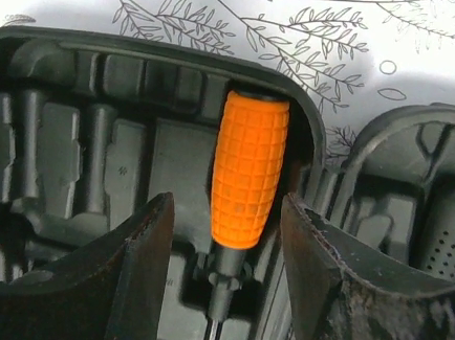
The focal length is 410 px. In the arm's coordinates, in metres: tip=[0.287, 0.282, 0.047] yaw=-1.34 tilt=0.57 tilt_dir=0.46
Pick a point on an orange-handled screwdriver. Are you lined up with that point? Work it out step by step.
Orange-handled screwdriver: at (256, 120)
Going straight down, the gripper lands at: (229, 194)
Error right in the picture ≈ 0.010 m
Error up in the picture ≈ 0.029 m
Picture right, in the arm's axes = (cos(yaw), sin(yaw)) = (cos(-1.34), sin(-1.34)) = (0.229, -0.973)
Picture up, in the arm's axes = (-sin(yaw), cos(yaw)) = (0.973, 0.229)
Move = error right × picture right + error up × picture up = 0.010 × (0.229, -0.973) + 0.029 × (0.973, 0.229) = (0.031, -0.003) m
Target = tip + move = (0.287, 0.282) + (0.031, -0.003) = (0.318, 0.279) m
Distance to move = √(0.031² + (-0.003)²) = 0.031 m
Lined up (within 0.02 m)? 0.031 ≥ 0.02, so no
